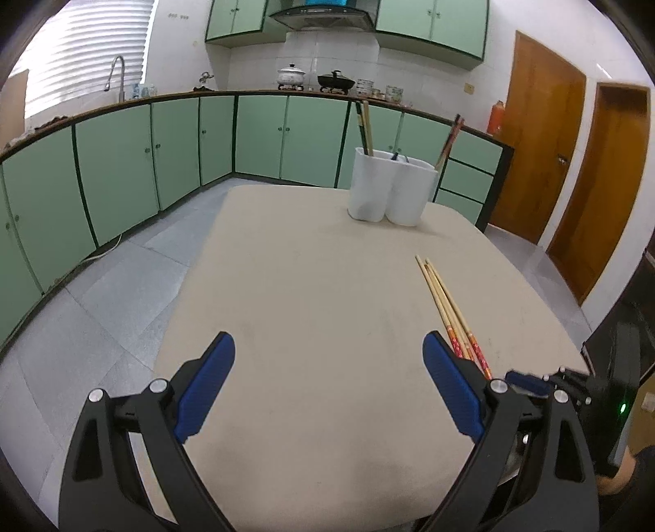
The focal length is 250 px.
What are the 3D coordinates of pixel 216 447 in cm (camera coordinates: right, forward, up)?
(-8.2, 13.4, -13.0)

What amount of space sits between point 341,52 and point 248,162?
132.5 centimetres

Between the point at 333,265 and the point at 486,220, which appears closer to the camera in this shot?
the point at 333,265

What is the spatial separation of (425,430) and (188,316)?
0.247m

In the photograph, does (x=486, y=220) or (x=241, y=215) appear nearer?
(x=241, y=215)

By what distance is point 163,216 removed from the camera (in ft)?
4.448

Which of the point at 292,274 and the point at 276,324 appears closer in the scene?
the point at 276,324

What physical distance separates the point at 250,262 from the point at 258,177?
1.928 metres

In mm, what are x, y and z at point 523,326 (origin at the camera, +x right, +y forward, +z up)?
(283, 279, -85)

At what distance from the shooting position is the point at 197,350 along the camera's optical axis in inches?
7.80

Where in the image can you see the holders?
(389, 188)

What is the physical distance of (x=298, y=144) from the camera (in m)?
1.726

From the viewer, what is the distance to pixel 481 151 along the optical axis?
1.359 meters

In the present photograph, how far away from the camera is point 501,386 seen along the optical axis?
64 mm

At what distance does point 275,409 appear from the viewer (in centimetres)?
17.0

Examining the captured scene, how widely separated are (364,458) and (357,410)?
0.138 feet

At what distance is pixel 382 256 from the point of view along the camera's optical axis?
0.367 m

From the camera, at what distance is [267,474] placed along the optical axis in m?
0.126
